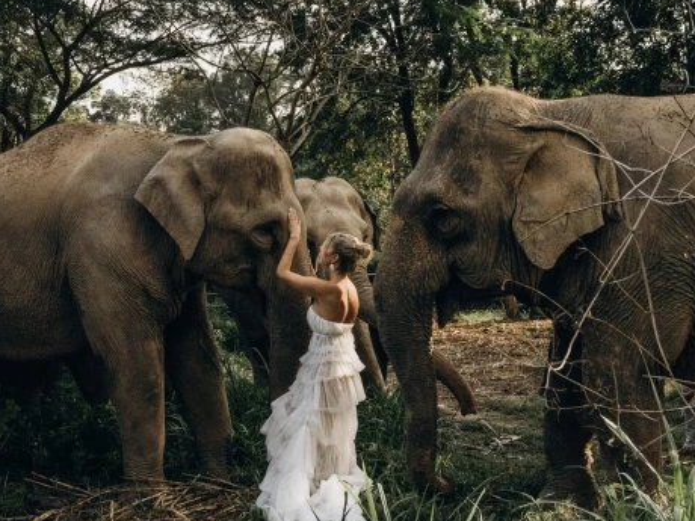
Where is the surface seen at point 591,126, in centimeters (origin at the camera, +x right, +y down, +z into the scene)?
(130, -71, 642)

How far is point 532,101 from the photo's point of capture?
21.8 feet

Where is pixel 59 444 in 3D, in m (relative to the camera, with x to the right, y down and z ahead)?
(-1.89, 1.21, 7.84)

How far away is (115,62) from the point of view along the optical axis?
20217mm

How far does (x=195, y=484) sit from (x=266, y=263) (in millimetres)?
1392

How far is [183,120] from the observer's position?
129 feet

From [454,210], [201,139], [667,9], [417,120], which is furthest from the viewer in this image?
[417,120]

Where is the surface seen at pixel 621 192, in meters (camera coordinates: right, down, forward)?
(1.42, -0.35, 6.26)

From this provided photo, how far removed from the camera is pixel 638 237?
5.93 metres

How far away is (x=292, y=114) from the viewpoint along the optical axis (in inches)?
521

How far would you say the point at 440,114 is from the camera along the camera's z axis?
6.69m

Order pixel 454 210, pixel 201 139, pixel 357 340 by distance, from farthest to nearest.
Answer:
pixel 357 340 > pixel 201 139 > pixel 454 210

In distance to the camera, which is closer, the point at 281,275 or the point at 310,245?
the point at 281,275

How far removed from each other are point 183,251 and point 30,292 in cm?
131

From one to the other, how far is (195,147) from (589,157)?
8.24 feet

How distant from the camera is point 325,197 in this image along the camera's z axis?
36.6ft

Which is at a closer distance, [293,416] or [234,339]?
[293,416]

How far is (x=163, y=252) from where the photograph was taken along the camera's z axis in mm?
7431

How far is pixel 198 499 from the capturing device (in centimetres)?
682

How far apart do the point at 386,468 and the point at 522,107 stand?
2.24m

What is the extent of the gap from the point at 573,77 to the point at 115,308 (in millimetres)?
11158

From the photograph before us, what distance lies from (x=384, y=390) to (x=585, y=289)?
365 centimetres

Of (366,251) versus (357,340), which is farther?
(357,340)
